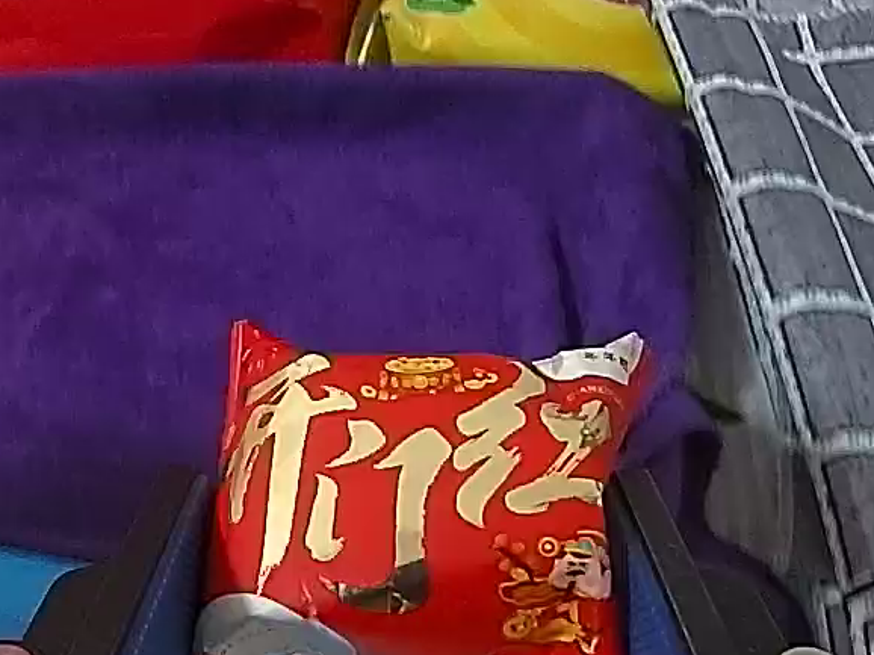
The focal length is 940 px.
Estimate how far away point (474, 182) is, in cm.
34.1
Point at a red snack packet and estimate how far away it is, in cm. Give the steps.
Position in the image: (406, 504)
Endpoints: (217, 504), (605, 528)
Size in pixels = √((605 − 217)² + (528 − 504)²) = 389 px
Real size ≈ 4.4 cm
Distance from the camera = focal length × real size ÷ size in pixels = 940 × 4.4 ÷ 389 = 10.6 cm
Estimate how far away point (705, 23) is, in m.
0.309
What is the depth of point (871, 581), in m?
0.192
